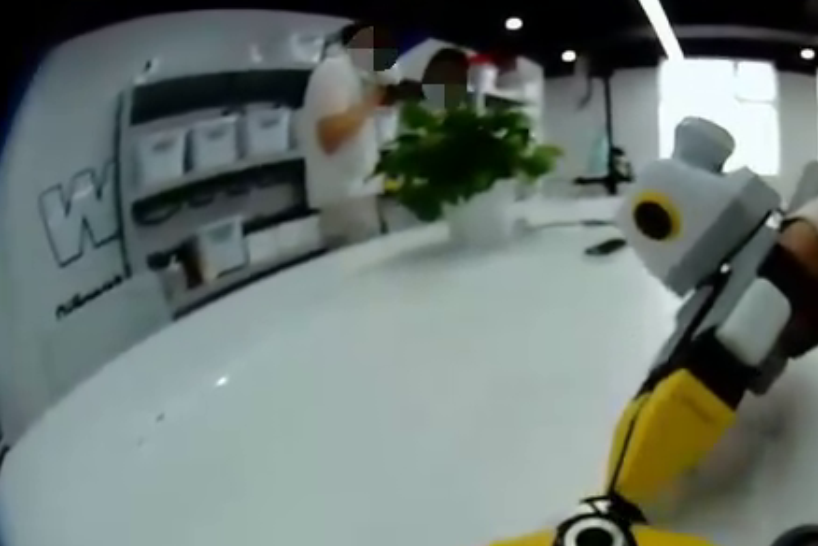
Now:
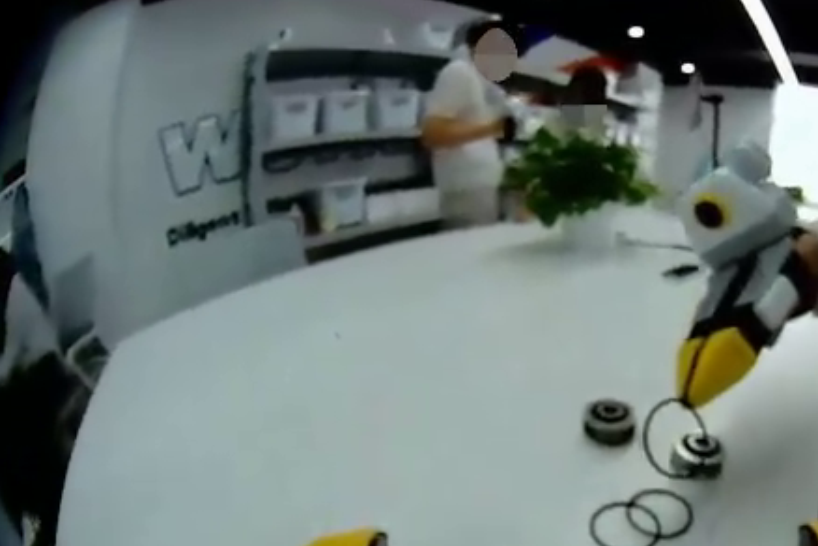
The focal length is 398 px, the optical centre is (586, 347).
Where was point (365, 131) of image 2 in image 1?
[235, 161]
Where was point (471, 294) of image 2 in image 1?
[331, 324]
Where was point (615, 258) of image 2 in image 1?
[516, 247]
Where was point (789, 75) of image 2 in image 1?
[674, 50]
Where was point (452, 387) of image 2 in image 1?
[281, 508]
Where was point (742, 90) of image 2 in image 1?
[625, 72]
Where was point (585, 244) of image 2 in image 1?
[478, 237]
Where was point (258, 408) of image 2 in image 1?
out of view
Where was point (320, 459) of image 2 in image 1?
out of view
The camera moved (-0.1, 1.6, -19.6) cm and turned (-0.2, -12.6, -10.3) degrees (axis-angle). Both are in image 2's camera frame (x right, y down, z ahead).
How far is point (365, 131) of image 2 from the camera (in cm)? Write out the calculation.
Match in image 1: (235, 161)
Lens distortion: too large to triangulate
Depth ≈ 169.2 cm
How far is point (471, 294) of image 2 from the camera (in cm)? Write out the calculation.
Match in image 1: (331, 324)
Lens distortion: too large to triangulate
Depth ≈ 64.0 cm
